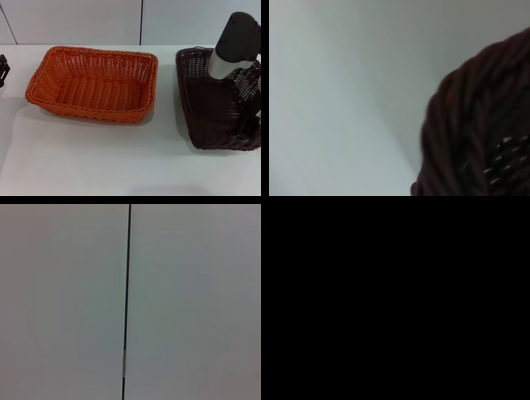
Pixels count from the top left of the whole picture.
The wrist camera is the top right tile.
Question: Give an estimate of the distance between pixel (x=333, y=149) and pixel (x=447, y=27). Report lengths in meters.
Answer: 0.098 m

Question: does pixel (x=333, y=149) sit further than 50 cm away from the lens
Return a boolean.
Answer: False

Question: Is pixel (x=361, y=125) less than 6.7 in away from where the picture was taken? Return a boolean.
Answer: False

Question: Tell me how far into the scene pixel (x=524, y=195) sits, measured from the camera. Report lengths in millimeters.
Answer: 295 mm

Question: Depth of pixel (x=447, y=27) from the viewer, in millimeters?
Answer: 309 mm

